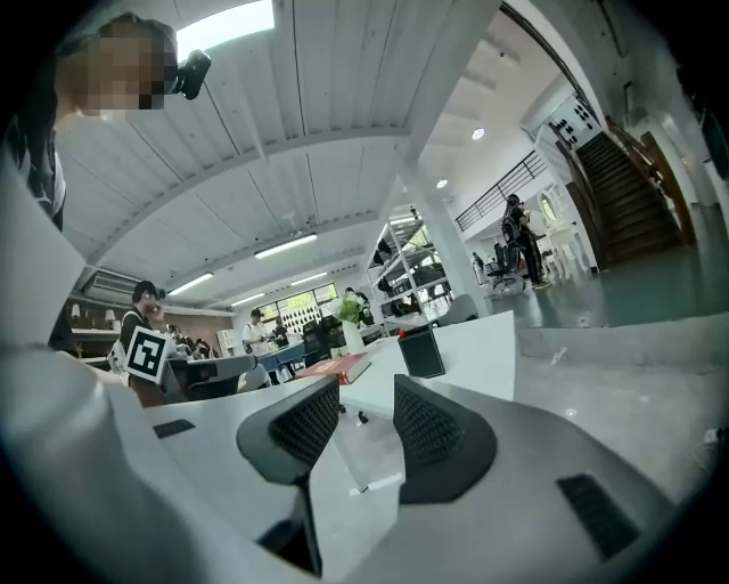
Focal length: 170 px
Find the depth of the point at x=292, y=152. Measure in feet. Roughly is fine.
5 ft
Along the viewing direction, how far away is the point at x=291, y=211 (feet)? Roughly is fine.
7 ft
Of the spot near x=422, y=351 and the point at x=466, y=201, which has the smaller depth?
The spot near x=422, y=351
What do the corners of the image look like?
They are dark and rounded off, as in a very wide fisheye view.
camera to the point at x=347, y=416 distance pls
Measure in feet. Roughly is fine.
5 ft
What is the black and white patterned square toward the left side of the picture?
It looks like a printed square marker, similar to a QR-style tag.
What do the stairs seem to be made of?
Dark brown wood, it seems.
